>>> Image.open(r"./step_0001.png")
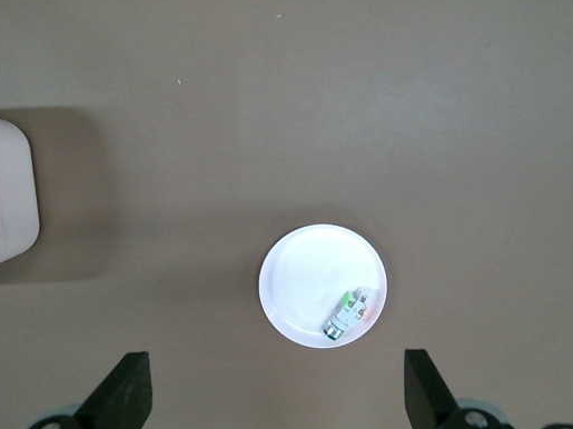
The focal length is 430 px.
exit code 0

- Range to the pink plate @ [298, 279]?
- Roughly 629 mm from the viewpoint.
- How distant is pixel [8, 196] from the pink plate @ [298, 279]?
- Roughly 397 mm in a straight line.
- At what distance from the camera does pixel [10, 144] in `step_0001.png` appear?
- The depth is 574 mm.
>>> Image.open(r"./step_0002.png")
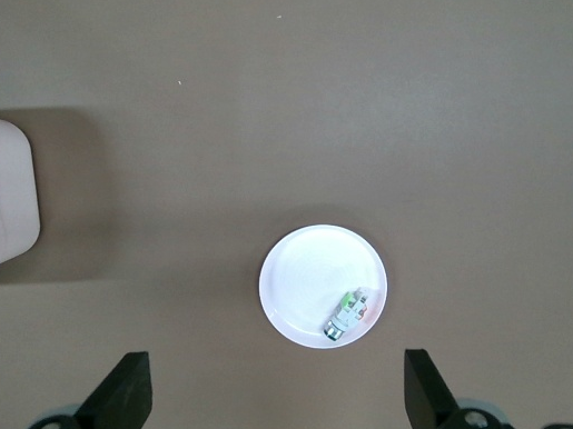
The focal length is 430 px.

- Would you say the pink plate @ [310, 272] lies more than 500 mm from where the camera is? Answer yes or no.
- yes
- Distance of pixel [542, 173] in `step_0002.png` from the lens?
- I'd say 589 mm.
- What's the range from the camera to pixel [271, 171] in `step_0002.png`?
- Its depth is about 617 mm.
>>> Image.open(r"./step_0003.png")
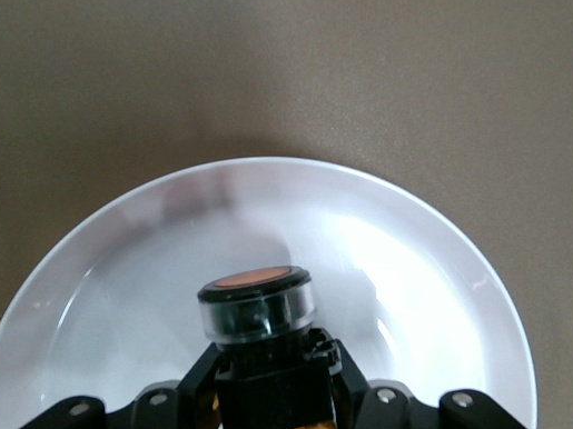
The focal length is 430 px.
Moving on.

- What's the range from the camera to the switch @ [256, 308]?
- 123 mm.
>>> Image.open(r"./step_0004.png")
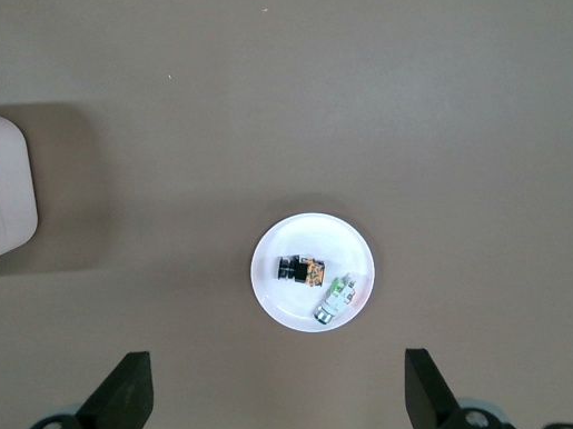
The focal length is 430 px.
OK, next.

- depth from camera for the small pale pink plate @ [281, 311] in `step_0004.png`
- 661 mm from the camera.
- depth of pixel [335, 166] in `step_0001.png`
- Maybe 609 mm.
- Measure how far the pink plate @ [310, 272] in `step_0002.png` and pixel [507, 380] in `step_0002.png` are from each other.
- Roughly 342 mm in a straight line.
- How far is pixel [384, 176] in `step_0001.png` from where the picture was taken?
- Depth: 606 mm.
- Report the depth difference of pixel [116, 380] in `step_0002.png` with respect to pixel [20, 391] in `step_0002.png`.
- My estimate is -566 mm.
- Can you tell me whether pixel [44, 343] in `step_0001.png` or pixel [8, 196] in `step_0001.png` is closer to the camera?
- The nearer one is pixel [8, 196] in `step_0001.png`.
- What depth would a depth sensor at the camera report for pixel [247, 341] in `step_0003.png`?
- Approximately 124 mm.
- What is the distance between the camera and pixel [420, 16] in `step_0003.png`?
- The camera is 146 mm from pixel [420, 16] in `step_0003.png`.
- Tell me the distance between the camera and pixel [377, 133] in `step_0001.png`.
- I'd estimate 598 mm.
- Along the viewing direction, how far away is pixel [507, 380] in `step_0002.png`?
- Approximately 637 mm.
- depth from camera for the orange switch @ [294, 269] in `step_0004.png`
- I'd estimate 630 mm.
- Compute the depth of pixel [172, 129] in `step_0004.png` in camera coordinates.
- Looks like 635 mm.
